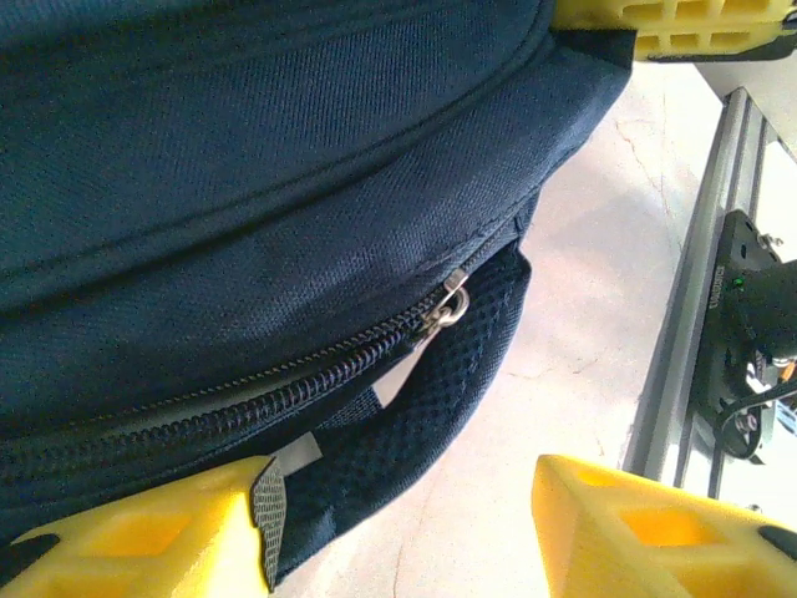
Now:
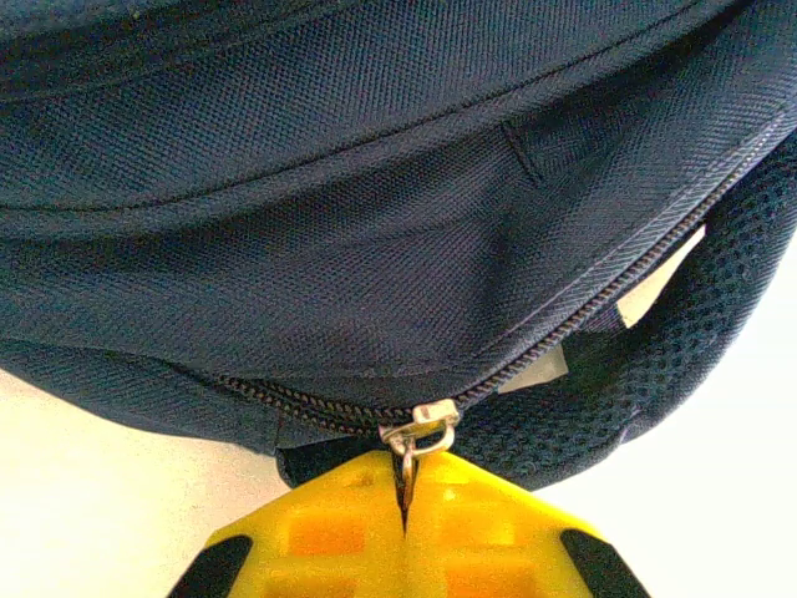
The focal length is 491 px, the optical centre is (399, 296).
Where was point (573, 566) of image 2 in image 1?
on the gripper
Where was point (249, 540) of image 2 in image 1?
on the gripper
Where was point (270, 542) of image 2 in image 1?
on the gripper
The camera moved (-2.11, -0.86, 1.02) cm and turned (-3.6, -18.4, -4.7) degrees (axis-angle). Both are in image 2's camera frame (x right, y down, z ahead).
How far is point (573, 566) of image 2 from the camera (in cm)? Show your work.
Match in image 1: it moves with the camera, so can't triangulate
Estimated depth ~ 5.7 cm
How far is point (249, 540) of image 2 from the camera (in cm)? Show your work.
Match in image 1: it moves with the camera, so can't triangulate
Estimated depth ~ 6.3 cm
